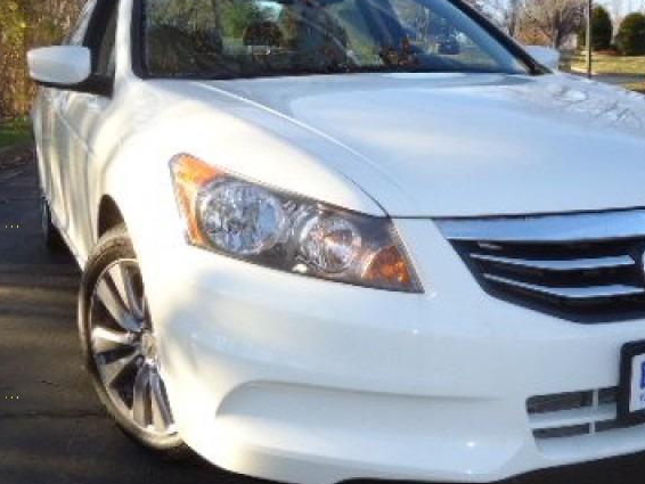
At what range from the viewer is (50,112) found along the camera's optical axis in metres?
4.60

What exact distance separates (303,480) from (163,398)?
62 cm

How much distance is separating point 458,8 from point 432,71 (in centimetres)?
75

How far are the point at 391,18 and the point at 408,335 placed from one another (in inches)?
81.0

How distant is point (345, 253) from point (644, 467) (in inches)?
51.7

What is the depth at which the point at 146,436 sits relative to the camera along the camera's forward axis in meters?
2.67

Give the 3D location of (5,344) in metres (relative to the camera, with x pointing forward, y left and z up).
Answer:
(3.86, 1.31, -0.43)

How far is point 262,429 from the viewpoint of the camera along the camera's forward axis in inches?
82.7

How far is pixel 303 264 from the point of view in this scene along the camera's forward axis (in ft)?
6.78

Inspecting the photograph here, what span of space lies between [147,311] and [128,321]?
22cm

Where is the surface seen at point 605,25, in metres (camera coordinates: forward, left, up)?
(58.01, -17.97, 13.73)

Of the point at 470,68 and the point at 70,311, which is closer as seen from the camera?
the point at 470,68

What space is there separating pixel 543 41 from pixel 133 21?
5604 centimetres

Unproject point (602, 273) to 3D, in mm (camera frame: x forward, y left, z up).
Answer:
(2071, -638, -73)

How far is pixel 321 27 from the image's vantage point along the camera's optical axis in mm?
3548

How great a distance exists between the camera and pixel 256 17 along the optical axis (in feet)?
11.5

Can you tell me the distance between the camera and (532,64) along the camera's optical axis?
3.76 m

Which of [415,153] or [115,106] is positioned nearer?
[415,153]

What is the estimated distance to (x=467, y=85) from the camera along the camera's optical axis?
309cm

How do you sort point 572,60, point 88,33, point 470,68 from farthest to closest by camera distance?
point 572,60 > point 88,33 > point 470,68

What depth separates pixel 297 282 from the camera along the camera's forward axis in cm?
204

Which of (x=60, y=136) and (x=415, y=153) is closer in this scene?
(x=415, y=153)

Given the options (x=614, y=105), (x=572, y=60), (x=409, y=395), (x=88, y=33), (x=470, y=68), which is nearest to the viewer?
(x=409, y=395)
